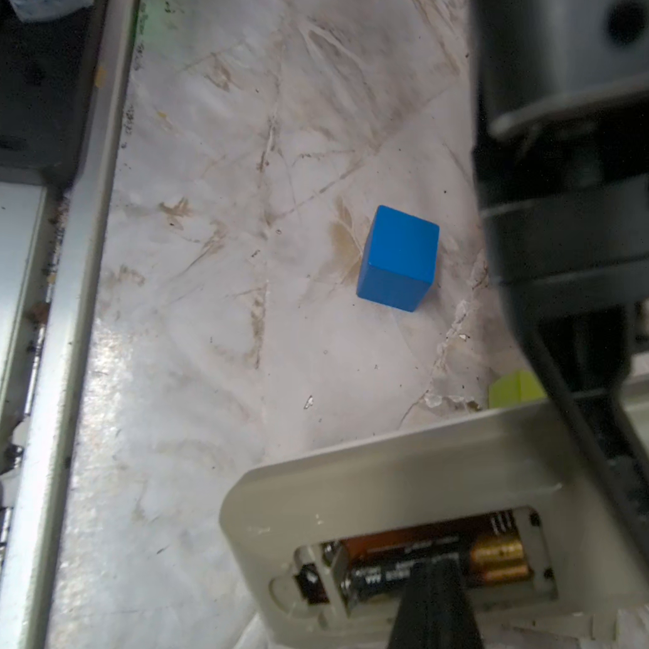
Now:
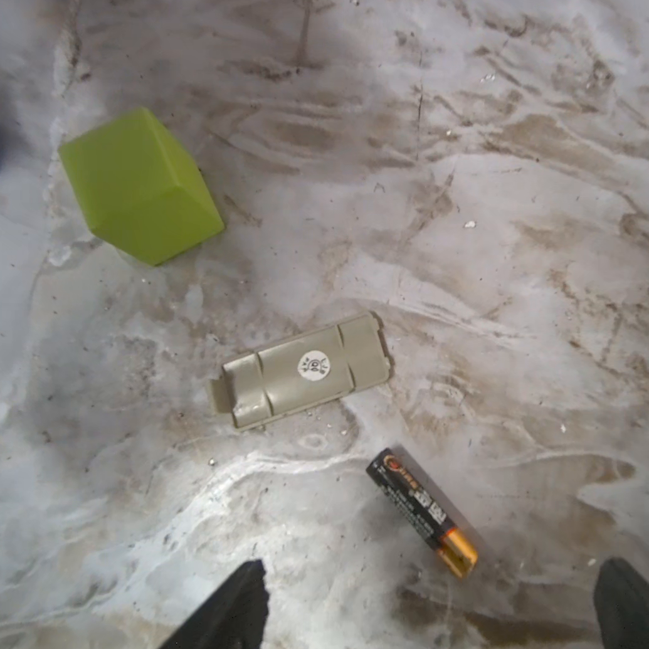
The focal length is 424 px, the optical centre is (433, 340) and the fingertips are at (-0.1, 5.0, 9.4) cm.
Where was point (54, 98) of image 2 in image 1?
[467, 285]
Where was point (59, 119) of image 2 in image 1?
[465, 302]
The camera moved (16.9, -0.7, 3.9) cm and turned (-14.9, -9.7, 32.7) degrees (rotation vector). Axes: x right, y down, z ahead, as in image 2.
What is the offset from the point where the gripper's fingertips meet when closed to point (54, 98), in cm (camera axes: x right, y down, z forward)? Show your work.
Match in image 1: (467, 285)
Lens distortion: small
With the camera's turn undone = (467, 285) rotated by (14.9, 9.7, -32.7) degrees = (471, 137)
Disparity in x = 471 - 54 = 417 px
Pixels from centre = 471 - 433 = 38 px
Depth = (focal length × move right - pixels from centre × move ahead) / disparity = (424 × 16.9 - 38 × 3.9) / 417 = (7165.6 - 148.2) / 417 = 7017.4 / 417 = 16.8 cm
Right of the camera ≈ -15.1 cm
Down from the camera ≈ -9.0 cm
Offset = (right, down, depth) - fingertips = (-15.1, -9.0, 16.8) - (-0.1, 5.0, 9.4) = (-15.0, -14.0, 7.4) cm
Would the fingertips close on that exact spot? no
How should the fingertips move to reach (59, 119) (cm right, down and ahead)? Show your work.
Match in image 1: (465, 302)
Lens distortion: small
With the camera's turn undone = (465, 302) rotated by (14.9, 9.7, -32.7) degrees = (479, 155)
Disparity in x = 479 - 59 = 420 px
Pixels from centre = 479 - 433 = 46 px
Depth = (focal length × move right - pixels from centre × move ahead) / disparity = (424 × 16.9 - 46 × 3.9) / 420 = (7165.6 - 179.4) / 420 = 6986.2 / 420 = 16.6 cm
Right of the camera ≈ -14.7 cm
Down from the camera ≈ -8.1 cm
Offset = (right, down, depth) - fingertips = (-14.7, -8.1, 16.6) - (-0.1, 5.0, 9.4) = (-14.6, -13.1, 7.2) cm
Would the fingertips close on that exact spot? no
